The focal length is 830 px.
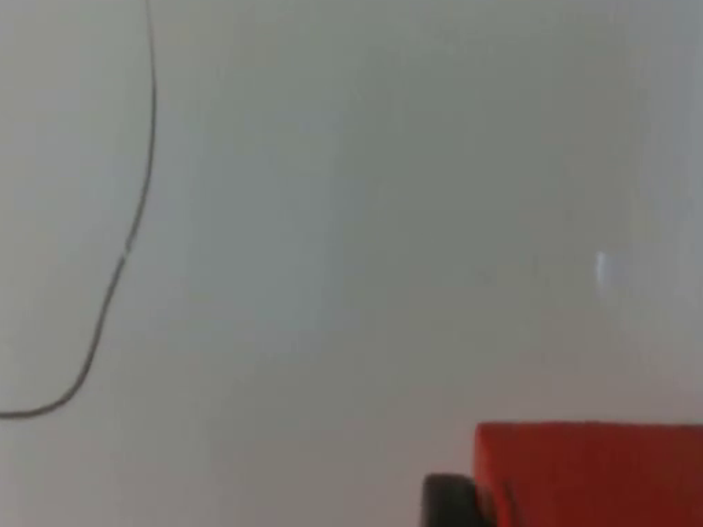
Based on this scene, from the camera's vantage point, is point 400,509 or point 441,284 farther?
point 441,284

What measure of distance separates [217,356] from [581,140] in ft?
0.24

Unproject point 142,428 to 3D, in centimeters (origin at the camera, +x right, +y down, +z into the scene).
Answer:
(-3.9, 3.0, 15.3)

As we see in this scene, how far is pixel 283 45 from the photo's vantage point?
5.82 inches

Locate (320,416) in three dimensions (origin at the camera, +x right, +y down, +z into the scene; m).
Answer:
(-0.006, 0.028, 0.150)

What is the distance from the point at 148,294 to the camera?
0.15 m

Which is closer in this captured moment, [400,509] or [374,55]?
[400,509]

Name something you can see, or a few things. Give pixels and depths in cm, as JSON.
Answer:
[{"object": "circle", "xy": [147, 122], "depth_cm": 15.0}, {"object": "red cube", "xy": [632, 508], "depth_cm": 10.0}]

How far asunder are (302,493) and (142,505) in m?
0.03

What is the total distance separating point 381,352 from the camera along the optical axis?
14.8 cm

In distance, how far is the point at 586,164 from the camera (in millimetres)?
144

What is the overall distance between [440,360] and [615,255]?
0.114 feet

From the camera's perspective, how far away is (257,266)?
15.0 cm

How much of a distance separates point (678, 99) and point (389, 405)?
0.07 meters

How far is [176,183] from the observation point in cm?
15.0

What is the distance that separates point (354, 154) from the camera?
14.8 cm

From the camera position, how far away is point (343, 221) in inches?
5.83
